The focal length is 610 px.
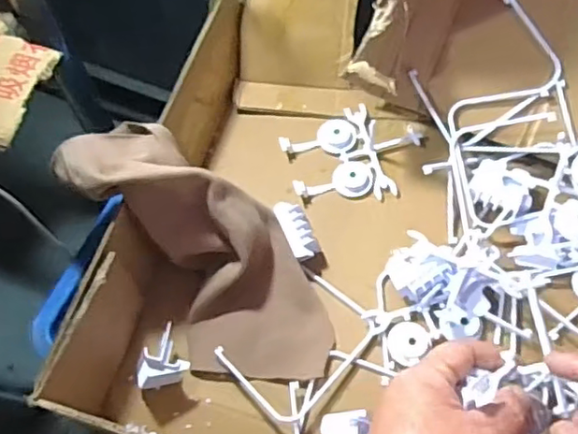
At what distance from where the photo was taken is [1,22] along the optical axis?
56.2cm

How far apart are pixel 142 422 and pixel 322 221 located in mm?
265

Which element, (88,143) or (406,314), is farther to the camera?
(406,314)

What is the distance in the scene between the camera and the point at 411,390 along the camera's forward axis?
0.35 meters

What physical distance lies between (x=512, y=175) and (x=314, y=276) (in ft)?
0.74

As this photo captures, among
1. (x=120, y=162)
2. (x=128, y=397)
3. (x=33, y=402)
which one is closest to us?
(x=33, y=402)

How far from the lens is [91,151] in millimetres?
517

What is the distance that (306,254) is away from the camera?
0.59 m

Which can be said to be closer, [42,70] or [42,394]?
[42,394]

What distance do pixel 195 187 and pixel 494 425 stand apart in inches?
12.12

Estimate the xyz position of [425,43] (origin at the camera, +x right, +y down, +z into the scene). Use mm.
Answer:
(137, -175, 609)

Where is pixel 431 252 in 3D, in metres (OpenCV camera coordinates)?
(0.134, 0.033, 0.569)

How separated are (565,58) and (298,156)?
11.50 inches

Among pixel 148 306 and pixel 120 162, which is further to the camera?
pixel 148 306

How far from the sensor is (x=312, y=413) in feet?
1.83

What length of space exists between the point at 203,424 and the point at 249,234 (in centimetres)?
18.0

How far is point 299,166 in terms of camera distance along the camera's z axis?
672 millimetres

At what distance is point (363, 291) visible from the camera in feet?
1.99

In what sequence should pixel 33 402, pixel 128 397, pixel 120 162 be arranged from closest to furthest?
pixel 33 402
pixel 120 162
pixel 128 397

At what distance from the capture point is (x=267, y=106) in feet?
2.27

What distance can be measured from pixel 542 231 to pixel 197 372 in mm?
358

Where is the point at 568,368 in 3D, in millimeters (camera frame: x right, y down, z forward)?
(154, 84, 334)

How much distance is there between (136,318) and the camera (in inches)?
23.63
